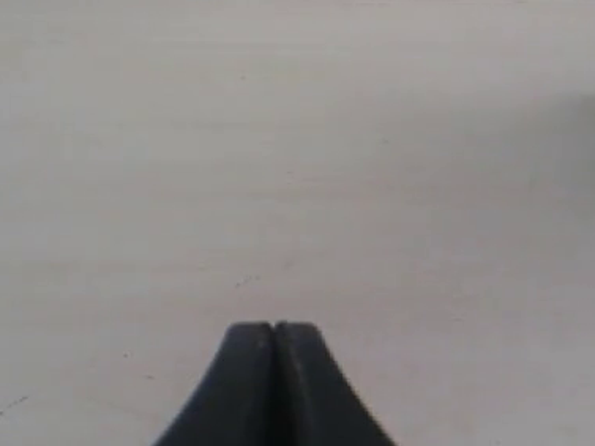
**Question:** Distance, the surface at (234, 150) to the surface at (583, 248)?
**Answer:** Approximately 20.4 cm.

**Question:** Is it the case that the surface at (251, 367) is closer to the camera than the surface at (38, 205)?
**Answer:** yes

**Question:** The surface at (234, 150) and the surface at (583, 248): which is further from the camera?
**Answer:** The surface at (234, 150) is further away.

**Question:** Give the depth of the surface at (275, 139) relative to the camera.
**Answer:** Somewhere near 48.1 cm.

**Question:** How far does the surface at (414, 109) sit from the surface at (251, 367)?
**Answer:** Straight line: 42.9 cm.

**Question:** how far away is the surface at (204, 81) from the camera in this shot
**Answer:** Maybe 53.9 cm.

